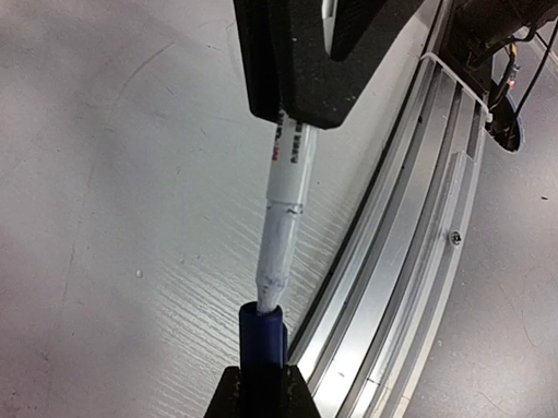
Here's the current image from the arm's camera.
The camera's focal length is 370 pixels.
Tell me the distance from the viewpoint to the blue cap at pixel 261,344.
It's roughly 3.5 inches from the lens.

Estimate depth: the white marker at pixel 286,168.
Approximately 3.3 inches.

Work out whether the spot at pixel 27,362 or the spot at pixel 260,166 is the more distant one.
I think the spot at pixel 260,166.

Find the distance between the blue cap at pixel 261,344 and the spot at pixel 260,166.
Close to 6.0 inches.

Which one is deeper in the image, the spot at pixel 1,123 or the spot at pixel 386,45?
The farther one is the spot at pixel 1,123.

